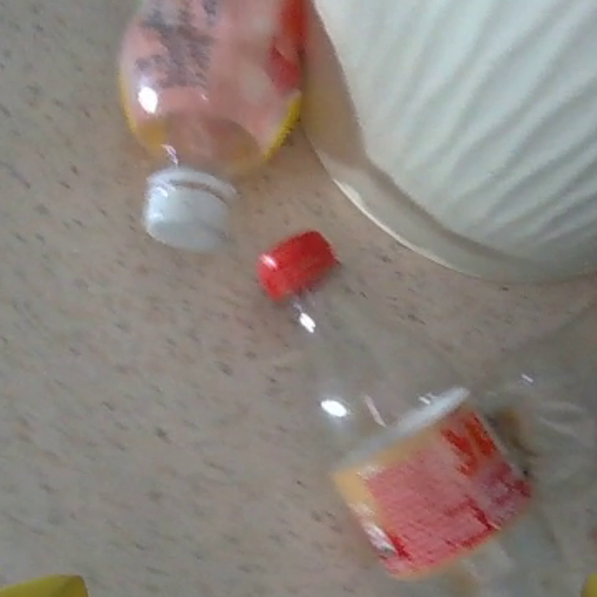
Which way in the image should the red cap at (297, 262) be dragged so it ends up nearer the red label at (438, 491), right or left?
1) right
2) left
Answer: 1) right
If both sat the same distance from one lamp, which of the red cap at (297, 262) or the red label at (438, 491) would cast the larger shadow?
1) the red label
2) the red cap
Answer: 1) the red label
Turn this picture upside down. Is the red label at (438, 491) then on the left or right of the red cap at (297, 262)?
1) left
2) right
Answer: 1) left
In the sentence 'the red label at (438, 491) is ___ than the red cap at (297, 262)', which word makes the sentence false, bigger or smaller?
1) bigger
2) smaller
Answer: 2) smaller
